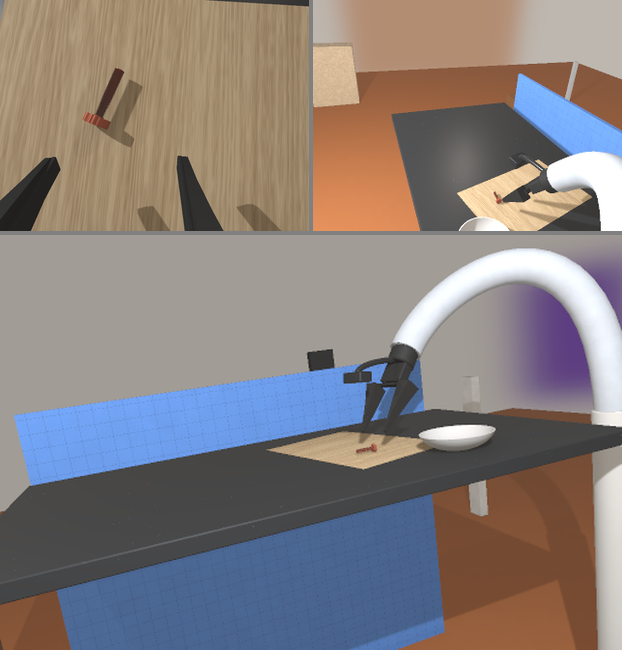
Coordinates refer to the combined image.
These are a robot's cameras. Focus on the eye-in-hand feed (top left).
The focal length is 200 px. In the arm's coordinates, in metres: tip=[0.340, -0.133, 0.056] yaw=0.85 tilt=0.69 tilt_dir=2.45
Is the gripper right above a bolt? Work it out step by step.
Bolt: at (105, 101)
Going straight down, the gripper lands at: (128, 157)
Gap right in the image ≈ -0.016 m
Gap up in the image ≈ 0.041 m
Image right, in the arm's axes = (cos(yaw), sin(yaw)) = (cos(0.85), sin(0.85)) = (0.660, 0.751)
Image up, in the arm's axes = (-sin(yaw), cos(yaw)) = (-0.751, 0.660)
Move = gap right × image right + gap up × image up = -0.016 × (0.660, 0.751) + 0.041 × (-0.751, 0.660) = (-0.041, 0.015) m
New position = tip + move = (0.340, -0.133) + (-0.041, 0.015) = (0.299, -0.118) m
Length of the move = √((-0.041)² + 0.015²) = 0.044 m
Lined up (within 0.02 m)? 0.044 ≥ 0.02, so no
